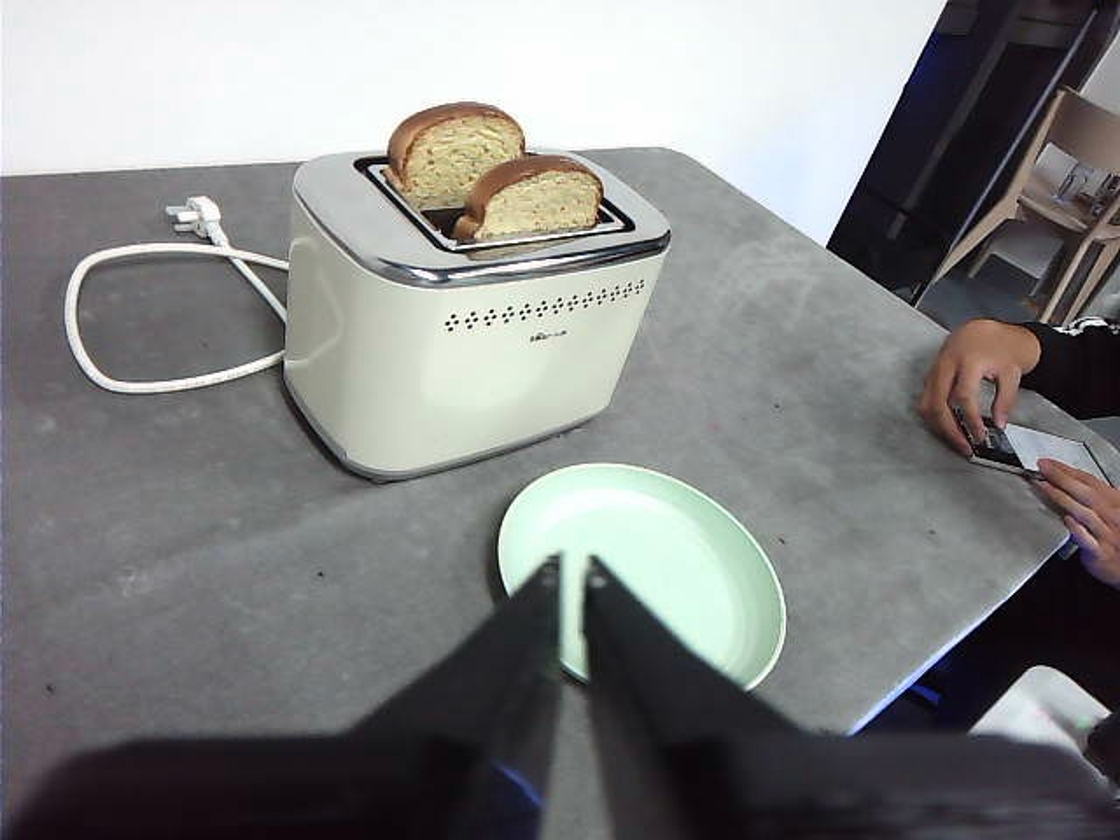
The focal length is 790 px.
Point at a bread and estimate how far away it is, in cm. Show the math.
Location: (441, 149)
Edge pixels: (400, 191), (497, 108)
Span in the image = √((497 − 400)² + (191 − 108)²) = 128 px
True span ≈ 8.7 cm
Depth = focal length × true span ÷ span in the image = 790 × 8.7 ÷ 128 = 53.7 cm
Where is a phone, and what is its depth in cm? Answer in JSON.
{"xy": [1012, 447], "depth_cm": 82.3}
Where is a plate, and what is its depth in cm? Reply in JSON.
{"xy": [671, 543], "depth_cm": 58.2}
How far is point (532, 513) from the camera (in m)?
0.554
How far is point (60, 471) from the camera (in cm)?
49.8
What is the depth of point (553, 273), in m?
0.495
